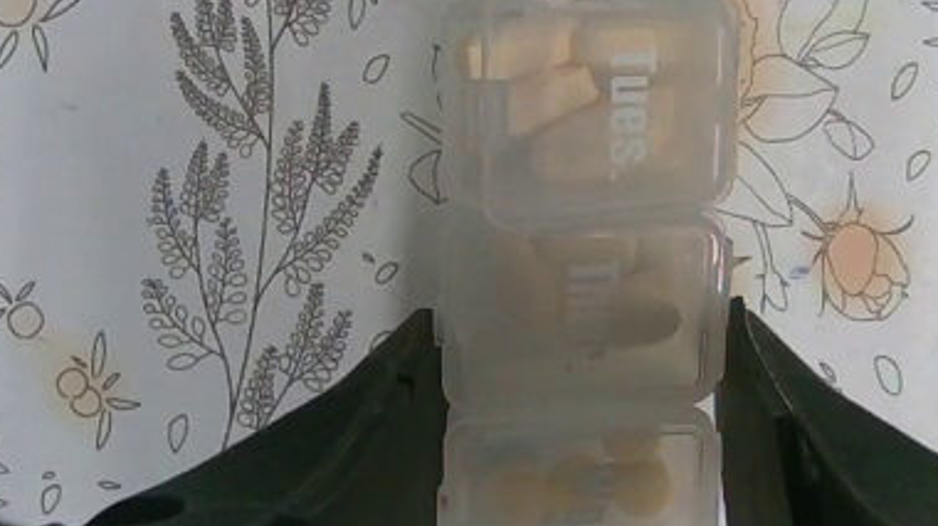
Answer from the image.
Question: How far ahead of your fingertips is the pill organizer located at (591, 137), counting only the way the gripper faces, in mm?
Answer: 6 mm

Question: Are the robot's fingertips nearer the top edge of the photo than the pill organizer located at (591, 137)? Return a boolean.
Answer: false

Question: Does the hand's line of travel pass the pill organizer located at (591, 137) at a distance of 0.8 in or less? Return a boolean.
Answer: false

